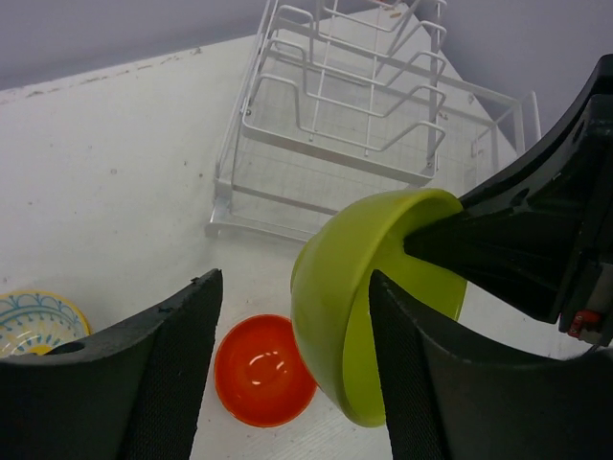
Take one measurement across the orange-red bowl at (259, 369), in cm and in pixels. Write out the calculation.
Physical size ≈ 11.1 cm
Edges: (240, 323), (281, 423)
Size in pixels = √((281 − 240)² + (423 − 323)²) = 108 px
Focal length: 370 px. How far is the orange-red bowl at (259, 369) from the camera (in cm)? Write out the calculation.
Depth = focal length × physical size / size in pixels = 370 × 11.1 / 108 = 38.0 cm
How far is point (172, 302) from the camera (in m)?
0.108
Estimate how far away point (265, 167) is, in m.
0.536
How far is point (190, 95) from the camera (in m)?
0.544
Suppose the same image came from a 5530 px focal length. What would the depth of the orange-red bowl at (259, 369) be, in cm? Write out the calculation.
Depth = focal length × physical size / size in pixels = 5530 × 11.1 / 108 = 568.4 cm
